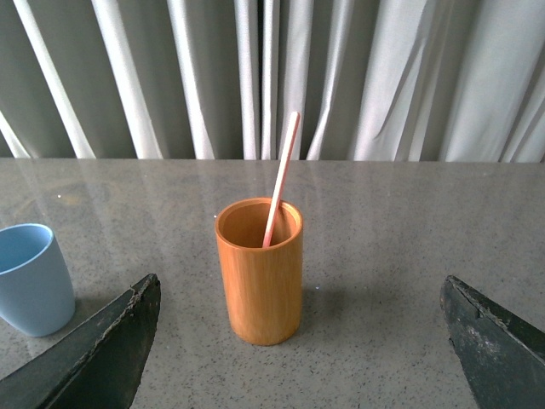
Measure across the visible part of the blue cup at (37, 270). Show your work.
Actual span ~ 11.6 cm
Edges: (37, 224), (37, 336)
Span in pixels = 336 - 224 = 112 px
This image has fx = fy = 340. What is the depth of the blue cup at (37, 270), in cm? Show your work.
Depth = focal length * actual span / span in pixels = 340 * 11.6 / 112 = 35.2 cm
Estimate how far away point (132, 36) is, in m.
0.584
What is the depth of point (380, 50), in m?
0.569
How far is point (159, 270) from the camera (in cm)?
44.1
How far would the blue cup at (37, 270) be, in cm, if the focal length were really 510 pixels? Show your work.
Depth = focal length * actual span / span in pixels = 510 * 11.6 / 112 = 52.8 cm
